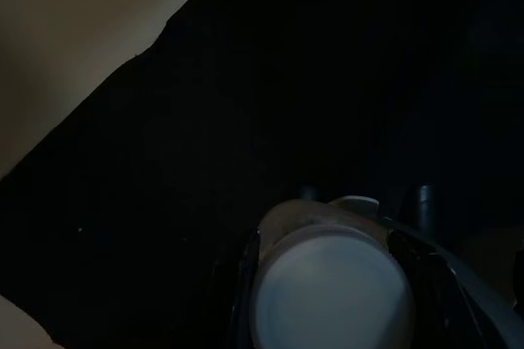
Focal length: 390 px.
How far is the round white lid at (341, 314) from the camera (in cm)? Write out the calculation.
Actual span ≈ 3.6 cm
Endpoints: (251, 314), (411, 314)
Span in the image = 411 − 251 = 160 px
Distance = focal length × actual span / span in the image = 390 × 3.6 / 160 = 8.8 cm
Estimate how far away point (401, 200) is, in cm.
61.5
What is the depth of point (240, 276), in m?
0.089
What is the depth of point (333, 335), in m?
0.087
